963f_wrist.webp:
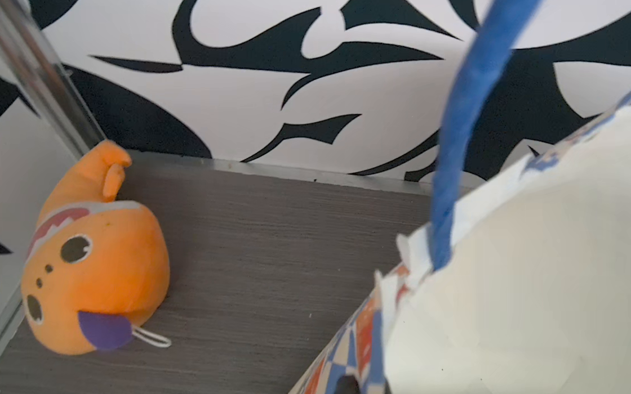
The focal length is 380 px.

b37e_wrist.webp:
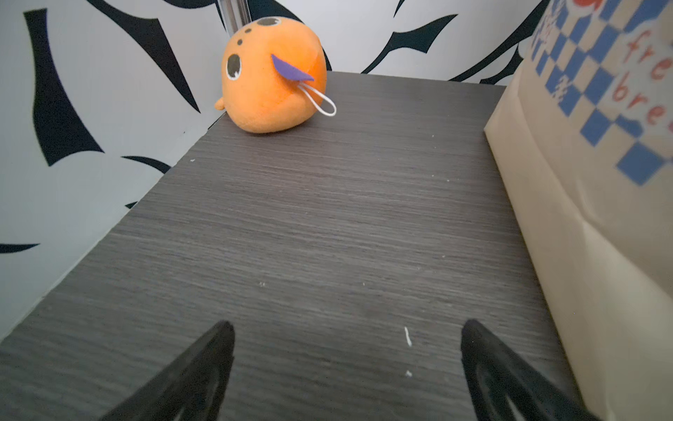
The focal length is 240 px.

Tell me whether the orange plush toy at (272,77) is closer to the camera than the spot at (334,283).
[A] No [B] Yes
A
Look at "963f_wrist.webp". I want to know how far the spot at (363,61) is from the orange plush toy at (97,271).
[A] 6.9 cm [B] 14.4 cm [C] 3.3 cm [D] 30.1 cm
D
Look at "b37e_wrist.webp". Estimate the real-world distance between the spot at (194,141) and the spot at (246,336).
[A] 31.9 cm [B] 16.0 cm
A
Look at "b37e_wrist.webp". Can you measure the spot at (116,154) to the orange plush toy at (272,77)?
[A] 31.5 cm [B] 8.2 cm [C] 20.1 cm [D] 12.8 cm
C
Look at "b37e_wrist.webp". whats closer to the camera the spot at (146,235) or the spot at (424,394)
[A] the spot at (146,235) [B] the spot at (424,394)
B
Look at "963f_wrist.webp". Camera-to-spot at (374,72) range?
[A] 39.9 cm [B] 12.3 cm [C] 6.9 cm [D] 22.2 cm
A
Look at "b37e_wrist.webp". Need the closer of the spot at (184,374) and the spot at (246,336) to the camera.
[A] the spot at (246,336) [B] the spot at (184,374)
B
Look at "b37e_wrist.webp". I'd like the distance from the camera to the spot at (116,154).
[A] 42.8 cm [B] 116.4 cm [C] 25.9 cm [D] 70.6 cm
C
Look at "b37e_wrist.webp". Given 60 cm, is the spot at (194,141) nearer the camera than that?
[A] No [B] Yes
B
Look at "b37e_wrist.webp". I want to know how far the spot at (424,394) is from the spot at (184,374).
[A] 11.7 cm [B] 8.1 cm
A
